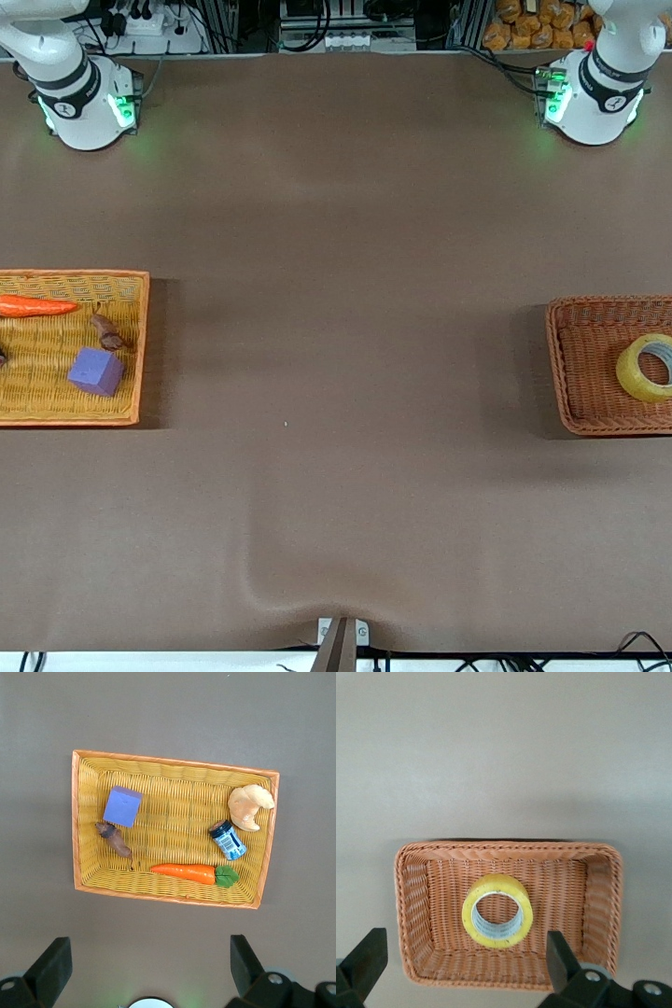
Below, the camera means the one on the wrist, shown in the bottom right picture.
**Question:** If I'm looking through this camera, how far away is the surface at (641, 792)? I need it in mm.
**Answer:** 457

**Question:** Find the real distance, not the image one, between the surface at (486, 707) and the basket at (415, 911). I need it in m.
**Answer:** 0.356

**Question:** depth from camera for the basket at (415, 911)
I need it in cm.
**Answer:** 45.1

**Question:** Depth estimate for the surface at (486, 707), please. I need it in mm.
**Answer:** 436

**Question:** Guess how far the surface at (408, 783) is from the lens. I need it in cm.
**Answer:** 45.3

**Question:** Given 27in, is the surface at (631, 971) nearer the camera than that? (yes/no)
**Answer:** yes

